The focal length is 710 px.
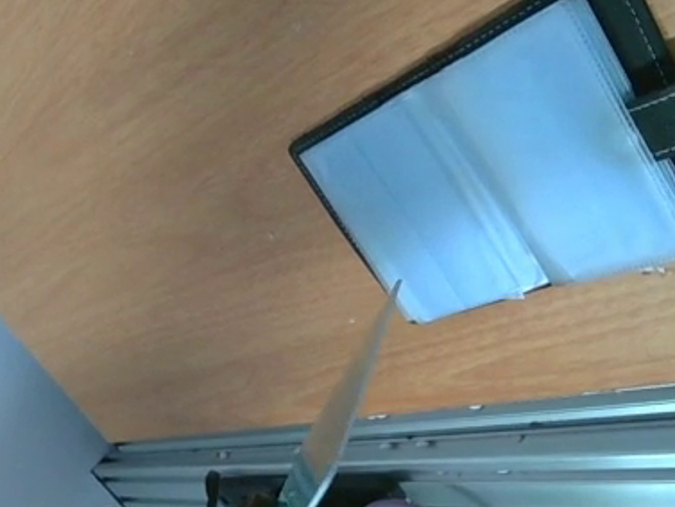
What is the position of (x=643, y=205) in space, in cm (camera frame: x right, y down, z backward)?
(10.1, -1.6, -23.6)

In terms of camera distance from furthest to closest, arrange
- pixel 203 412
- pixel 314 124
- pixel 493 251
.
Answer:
1. pixel 203 412
2. pixel 314 124
3. pixel 493 251

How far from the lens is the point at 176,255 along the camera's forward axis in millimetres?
417

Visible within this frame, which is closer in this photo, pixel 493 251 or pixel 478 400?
pixel 493 251

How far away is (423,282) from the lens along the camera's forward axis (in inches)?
12.38

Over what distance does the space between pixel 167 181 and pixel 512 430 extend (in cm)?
22.6

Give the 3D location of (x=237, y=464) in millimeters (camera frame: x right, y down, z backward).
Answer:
(-78, 164, -533)

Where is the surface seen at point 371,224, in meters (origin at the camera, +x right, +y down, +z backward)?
(0.015, -0.012, -0.310)

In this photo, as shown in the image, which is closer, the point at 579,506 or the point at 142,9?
the point at 142,9

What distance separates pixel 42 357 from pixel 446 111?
0.486 meters

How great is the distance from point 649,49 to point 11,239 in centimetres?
44.5

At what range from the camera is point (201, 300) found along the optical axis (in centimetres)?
43.1

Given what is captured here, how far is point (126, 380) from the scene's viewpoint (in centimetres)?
55.2

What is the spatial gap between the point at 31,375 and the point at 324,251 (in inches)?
18.13

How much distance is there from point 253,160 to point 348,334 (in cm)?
10.6

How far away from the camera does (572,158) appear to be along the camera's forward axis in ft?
0.797

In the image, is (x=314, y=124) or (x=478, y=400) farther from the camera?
(x=478, y=400)

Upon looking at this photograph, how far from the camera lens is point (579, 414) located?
0.335 m

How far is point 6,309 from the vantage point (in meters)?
0.589

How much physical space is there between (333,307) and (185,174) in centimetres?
10.4

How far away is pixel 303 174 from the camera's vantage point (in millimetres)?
325

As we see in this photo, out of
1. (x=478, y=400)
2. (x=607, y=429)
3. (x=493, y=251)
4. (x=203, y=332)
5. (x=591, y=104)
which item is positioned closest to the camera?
(x=591, y=104)

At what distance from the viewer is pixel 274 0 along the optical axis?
0.284 metres
